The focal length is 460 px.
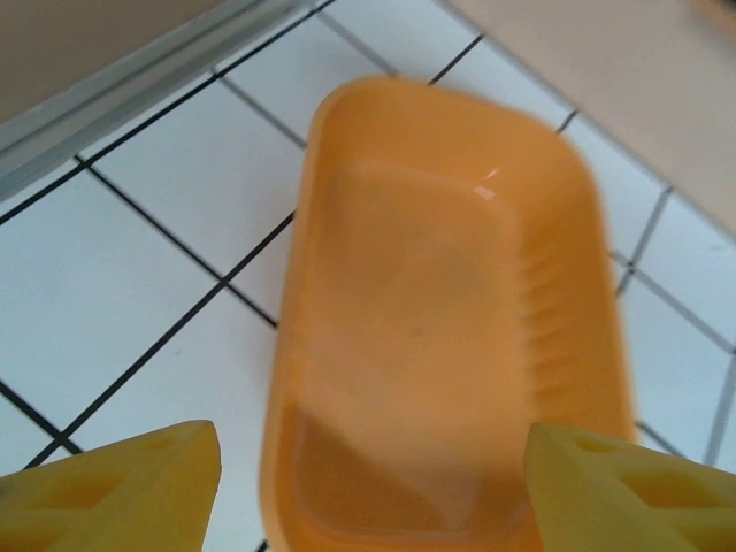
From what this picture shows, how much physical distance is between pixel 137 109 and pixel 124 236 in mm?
83

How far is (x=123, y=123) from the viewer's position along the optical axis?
0.259 meters

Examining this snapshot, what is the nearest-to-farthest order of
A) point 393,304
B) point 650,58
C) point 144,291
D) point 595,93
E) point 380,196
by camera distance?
point 144,291 → point 393,304 → point 380,196 → point 650,58 → point 595,93

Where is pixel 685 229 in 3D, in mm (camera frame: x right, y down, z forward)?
(255, -39, 359)

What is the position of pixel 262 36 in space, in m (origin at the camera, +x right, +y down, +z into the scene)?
(-0.071, -0.166, 0.310)

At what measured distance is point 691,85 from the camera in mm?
314

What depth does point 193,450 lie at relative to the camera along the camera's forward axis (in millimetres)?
81

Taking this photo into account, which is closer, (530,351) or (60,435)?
(60,435)

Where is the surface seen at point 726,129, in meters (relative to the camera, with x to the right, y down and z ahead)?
(0.256, -0.106, 0.320)

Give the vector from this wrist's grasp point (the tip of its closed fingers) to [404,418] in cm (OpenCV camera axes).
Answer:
(1.9, 3.9, 14.5)

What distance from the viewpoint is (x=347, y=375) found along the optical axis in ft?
0.787

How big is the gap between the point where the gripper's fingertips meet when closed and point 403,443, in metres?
0.149

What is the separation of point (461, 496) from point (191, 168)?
23.2 cm

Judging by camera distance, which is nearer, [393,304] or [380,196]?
[393,304]

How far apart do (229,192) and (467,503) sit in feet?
0.696

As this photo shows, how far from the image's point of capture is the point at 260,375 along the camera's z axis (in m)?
0.230

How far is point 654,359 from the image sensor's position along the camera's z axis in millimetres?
304

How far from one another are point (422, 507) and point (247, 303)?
13.7 cm

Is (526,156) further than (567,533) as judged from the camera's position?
Yes

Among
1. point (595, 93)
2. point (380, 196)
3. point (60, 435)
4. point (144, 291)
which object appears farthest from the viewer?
point (595, 93)

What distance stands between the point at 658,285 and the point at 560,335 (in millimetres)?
129

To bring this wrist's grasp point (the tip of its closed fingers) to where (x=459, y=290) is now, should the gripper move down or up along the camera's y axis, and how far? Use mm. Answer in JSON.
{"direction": "up", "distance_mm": 27}

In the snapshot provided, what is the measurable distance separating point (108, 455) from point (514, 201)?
0.914 ft

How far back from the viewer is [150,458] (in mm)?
74

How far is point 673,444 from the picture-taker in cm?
28.2

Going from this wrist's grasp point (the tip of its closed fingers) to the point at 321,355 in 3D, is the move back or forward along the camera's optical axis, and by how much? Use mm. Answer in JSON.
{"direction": "forward", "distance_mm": 146}

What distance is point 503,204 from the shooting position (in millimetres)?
306
